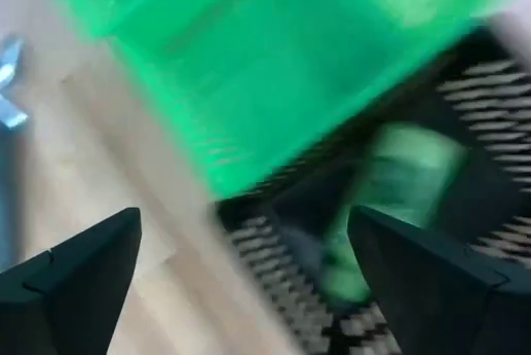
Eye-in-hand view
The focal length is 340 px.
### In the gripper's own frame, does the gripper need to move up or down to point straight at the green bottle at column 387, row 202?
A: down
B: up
A

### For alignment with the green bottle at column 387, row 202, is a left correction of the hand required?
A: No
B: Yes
A

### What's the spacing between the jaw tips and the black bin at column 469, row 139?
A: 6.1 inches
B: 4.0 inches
A

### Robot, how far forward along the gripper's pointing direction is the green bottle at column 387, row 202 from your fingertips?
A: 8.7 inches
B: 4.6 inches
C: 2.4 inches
C

